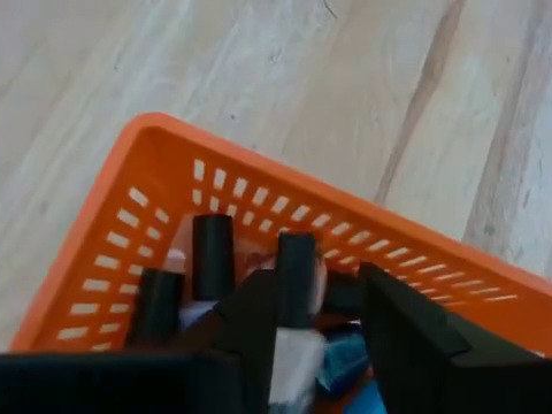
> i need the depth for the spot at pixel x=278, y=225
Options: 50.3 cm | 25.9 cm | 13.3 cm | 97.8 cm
13.3 cm
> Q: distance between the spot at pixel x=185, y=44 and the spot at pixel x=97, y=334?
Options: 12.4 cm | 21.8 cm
12.4 cm
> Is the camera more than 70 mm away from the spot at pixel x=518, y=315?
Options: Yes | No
Yes
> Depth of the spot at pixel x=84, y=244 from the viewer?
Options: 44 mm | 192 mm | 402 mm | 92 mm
92 mm
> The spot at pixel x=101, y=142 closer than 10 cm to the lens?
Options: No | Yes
No
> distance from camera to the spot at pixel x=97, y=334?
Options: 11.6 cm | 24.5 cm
11.6 cm
